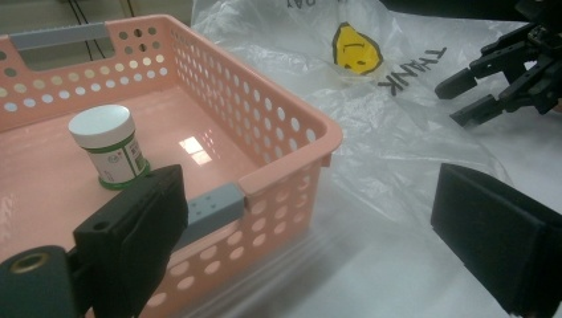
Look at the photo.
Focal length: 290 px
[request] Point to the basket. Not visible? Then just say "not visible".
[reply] x=292, y=119
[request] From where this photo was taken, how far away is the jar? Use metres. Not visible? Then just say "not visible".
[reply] 0.199 m.
